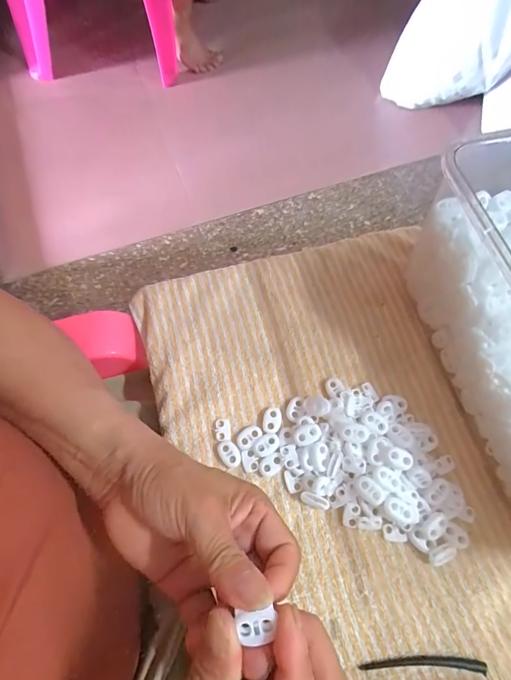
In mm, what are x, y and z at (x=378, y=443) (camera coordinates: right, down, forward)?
(98, 82, 290)

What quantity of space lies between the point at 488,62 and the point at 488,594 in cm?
138.6

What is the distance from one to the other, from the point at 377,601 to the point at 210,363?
22.3 cm

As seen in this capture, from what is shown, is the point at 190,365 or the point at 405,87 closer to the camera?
the point at 190,365

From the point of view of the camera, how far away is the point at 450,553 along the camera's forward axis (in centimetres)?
26.9

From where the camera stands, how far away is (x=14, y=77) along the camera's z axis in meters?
1.093

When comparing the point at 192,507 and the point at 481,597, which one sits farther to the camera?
the point at 481,597

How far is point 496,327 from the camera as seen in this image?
26.0cm

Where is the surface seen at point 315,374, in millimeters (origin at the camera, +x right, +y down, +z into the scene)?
(54, 31, 330)

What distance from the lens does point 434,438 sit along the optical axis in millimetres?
306

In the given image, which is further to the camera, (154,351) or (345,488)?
(154,351)

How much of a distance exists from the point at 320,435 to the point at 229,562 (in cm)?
13.1

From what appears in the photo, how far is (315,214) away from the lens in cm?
105.8

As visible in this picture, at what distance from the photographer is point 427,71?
1175 millimetres

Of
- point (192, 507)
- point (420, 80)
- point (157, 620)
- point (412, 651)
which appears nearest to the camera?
point (192, 507)

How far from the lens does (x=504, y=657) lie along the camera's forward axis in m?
0.258

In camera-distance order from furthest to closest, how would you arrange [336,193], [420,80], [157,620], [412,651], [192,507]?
[420,80] > [336,193] > [157,620] > [412,651] > [192,507]

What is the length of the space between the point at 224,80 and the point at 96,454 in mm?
1305

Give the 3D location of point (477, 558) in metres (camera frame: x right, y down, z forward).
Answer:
(0.170, 0.169, 0.281)

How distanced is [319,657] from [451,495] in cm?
17.3

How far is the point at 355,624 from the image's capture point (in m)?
0.263

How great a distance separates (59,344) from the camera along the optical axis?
27.5 cm

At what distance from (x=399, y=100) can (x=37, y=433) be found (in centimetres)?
148.6
